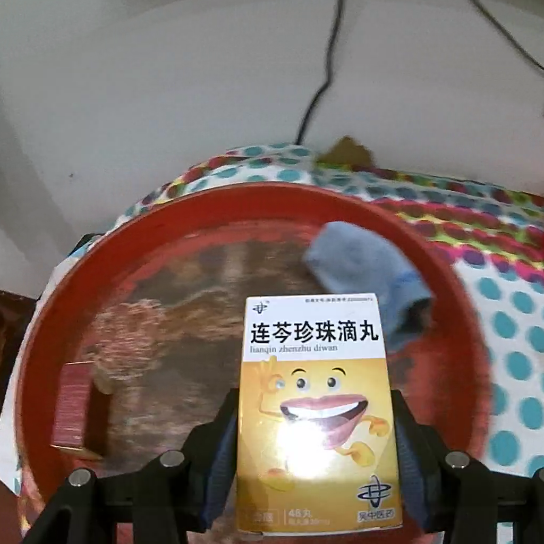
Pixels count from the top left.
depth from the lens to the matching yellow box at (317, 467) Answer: About 9.2 centimetres
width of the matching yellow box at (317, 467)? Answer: About 5.0 centimetres
